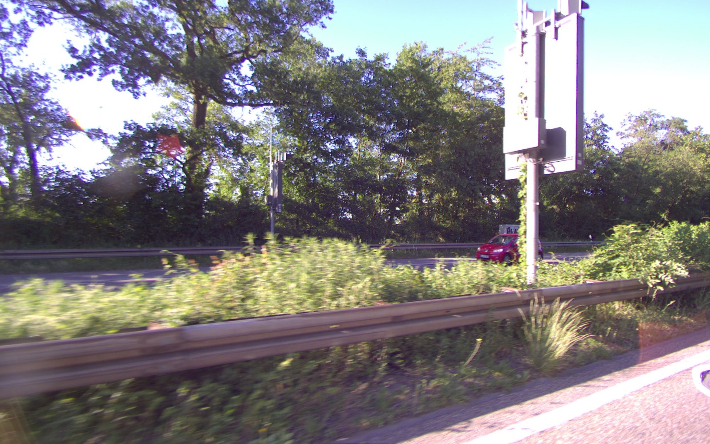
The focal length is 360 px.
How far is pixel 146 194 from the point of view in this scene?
17.4 meters

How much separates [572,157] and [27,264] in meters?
16.4

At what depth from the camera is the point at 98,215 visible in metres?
16.7

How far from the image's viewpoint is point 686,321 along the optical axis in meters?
5.71

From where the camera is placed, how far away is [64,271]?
1245 centimetres

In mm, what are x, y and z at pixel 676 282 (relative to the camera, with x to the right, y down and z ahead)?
(5701, 984, 6506)

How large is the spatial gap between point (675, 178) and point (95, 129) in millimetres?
47912

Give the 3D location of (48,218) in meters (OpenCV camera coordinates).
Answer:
(-14.15, -0.28, 16.70)

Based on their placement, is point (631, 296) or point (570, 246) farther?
point (570, 246)

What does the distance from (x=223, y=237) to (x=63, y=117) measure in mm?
7719

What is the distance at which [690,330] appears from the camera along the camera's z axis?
211 inches

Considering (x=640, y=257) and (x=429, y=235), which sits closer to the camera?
(x=640, y=257)

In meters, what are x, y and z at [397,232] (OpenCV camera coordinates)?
(2.71, 0.53, 24.91)

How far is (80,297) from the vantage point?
8552 millimetres

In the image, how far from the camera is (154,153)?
17340 millimetres

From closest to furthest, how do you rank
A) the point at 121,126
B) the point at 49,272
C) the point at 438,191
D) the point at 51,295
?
the point at 51,295, the point at 49,272, the point at 121,126, the point at 438,191

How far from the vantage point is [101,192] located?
1645cm

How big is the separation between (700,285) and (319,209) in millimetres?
17316

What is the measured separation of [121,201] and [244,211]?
5563 mm

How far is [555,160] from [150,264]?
14.3 m

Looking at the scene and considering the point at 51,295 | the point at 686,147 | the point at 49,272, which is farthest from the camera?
the point at 686,147

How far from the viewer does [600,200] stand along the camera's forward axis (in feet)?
119

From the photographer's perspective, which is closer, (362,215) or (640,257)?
(640,257)
